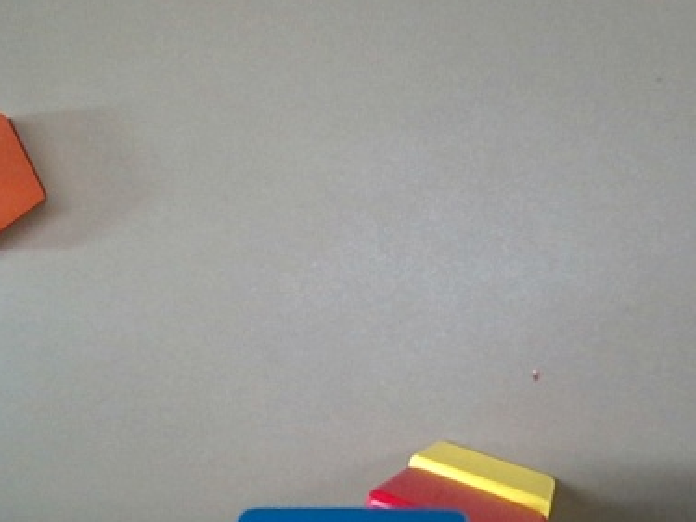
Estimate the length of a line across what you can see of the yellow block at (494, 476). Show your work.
Real size ≈ 5.0 cm
Edge pixels: (423, 450), (552, 498)
Size in the image = √((552 − 423)² + (498 − 450)²) = 138 px
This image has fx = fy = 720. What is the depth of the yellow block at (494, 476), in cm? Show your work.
Distance from the camera = focal length × real size / size in the image = 720 × 5.0 / 138 = 26.1 cm
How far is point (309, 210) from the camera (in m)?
0.313
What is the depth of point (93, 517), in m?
0.334
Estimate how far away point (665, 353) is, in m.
0.276
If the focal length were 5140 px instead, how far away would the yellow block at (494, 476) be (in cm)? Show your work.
Distance from the camera = focal length × real size / size in the image = 5140 × 5.0 / 138 = 186.2 cm
